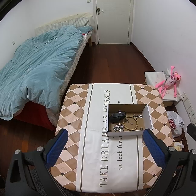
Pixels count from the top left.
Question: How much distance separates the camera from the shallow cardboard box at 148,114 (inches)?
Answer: around 13.6 inches

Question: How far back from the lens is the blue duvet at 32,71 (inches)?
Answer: around 17.8 inches

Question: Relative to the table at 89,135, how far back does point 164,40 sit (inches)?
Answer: around 16.2 inches

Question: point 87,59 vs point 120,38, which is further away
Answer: point 120,38

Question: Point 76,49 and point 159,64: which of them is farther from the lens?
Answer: point 159,64

